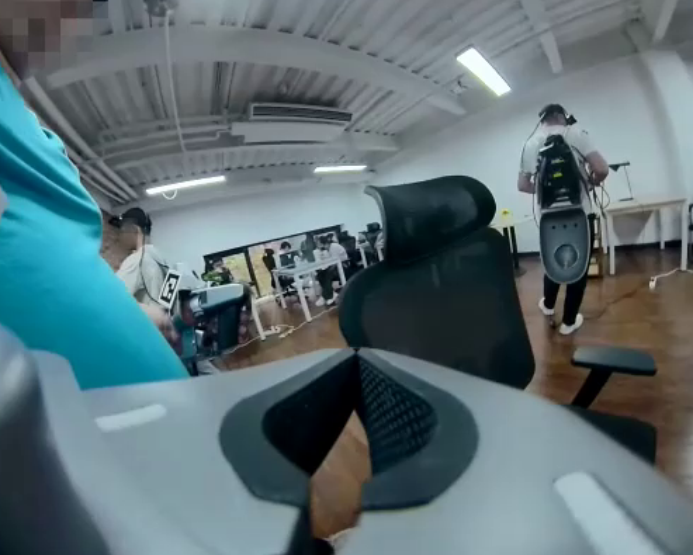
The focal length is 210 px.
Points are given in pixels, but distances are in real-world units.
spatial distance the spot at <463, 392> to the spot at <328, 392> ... 6 cm
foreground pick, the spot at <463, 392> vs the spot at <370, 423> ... the spot at <463, 392>
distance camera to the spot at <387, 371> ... 9 cm
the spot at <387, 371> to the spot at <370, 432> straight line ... 4 cm
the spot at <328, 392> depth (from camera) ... 9 cm
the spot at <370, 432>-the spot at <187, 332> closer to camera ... the spot at <370, 432>
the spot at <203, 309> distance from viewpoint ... 28 cm
